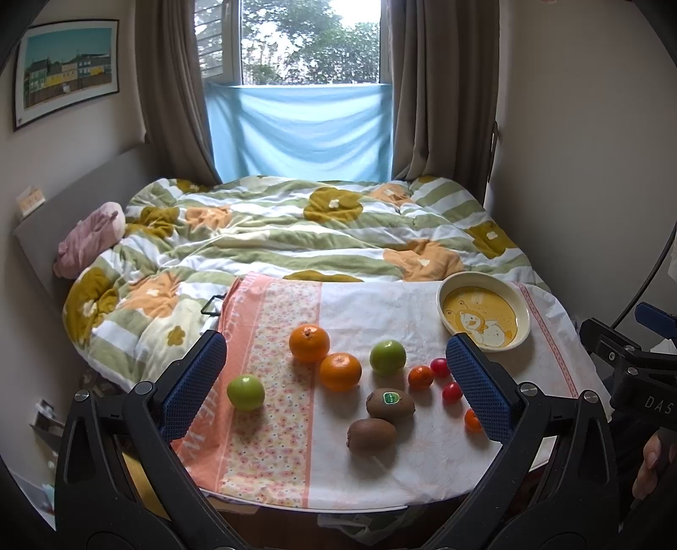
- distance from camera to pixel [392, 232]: 96 cm
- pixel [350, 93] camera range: 130 cm
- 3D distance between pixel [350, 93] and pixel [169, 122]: 110 cm
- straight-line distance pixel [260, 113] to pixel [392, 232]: 111 cm
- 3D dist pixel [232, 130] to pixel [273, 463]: 168 cm
